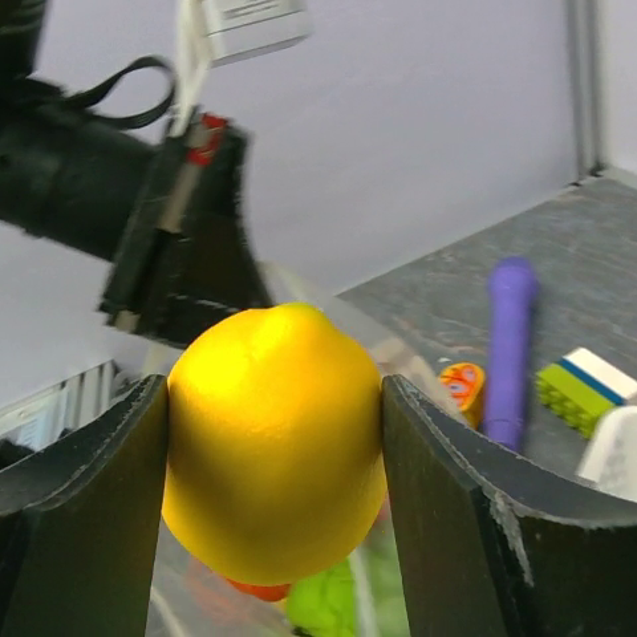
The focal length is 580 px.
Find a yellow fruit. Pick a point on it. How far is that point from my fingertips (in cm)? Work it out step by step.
Where the fingertips would meet: pixel (277, 385), depth ≈ 15.0 cm
Yellow fruit: pixel (275, 426), depth ≈ 12.5 cm
Forward = object depth − fingertip depth = 12.5 − 15.0 = -2.5 cm
Right of the fingertips ≈ 0.0 cm
Down from the fingertips ≈ 0.6 cm
Distance = √(forward² + right² + down²) = √((-2.5)² + 0.0² + 0.6²) = 2.6 cm
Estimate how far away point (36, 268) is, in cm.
71.3
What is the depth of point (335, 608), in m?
0.348
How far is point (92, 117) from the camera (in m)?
0.232
